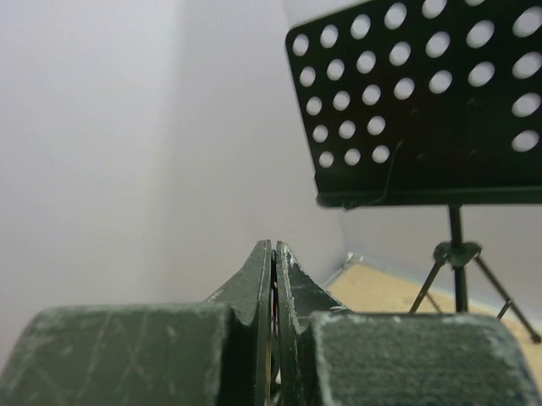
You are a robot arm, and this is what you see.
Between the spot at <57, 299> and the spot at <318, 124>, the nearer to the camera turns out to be the spot at <318, 124>.
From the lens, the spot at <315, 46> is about 18 inches away.
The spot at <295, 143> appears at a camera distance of 36 inches.
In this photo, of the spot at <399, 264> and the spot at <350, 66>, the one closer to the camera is the spot at <350, 66>.
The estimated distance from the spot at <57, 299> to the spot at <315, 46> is 25 inches.
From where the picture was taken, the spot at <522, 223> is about 26 inches away.
